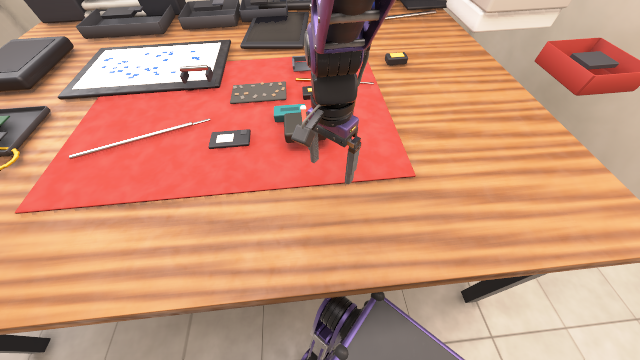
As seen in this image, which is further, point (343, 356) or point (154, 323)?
point (154, 323)

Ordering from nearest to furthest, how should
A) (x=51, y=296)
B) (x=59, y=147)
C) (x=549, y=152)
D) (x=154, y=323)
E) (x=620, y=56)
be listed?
(x=51, y=296) → (x=549, y=152) → (x=59, y=147) → (x=620, y=56) → (x=154, y=323)

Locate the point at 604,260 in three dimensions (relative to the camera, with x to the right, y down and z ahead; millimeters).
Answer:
(554, 157, 478)

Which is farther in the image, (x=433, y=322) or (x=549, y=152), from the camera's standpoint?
(x=433, y=322)

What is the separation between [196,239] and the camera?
0.52 m

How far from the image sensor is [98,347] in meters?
1.03

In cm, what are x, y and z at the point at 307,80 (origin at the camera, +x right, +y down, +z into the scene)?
(-4.3, -34.2, 84.4)

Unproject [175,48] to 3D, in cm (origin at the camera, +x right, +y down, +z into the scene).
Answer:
(-57.8, -52.6, 98.3)

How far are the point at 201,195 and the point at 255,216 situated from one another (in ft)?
0.48

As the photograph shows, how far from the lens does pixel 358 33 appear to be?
0.26 m

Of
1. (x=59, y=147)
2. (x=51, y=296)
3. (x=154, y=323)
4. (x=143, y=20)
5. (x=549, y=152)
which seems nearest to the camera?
(x=51, y=296)

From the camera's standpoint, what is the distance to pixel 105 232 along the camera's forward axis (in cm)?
53.5

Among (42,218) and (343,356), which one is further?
(42,218)

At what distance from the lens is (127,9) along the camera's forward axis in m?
1.11

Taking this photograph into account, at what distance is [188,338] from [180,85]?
1020 mm

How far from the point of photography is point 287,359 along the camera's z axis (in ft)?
3.26

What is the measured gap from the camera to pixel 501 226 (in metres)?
0.53

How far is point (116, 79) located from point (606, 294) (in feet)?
7.23

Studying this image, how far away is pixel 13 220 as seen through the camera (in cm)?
55.7

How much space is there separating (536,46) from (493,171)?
1.76 meters

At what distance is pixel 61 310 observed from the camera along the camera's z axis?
1.458 feet

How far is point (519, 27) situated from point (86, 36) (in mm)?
1870

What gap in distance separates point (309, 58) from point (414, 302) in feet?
3.79
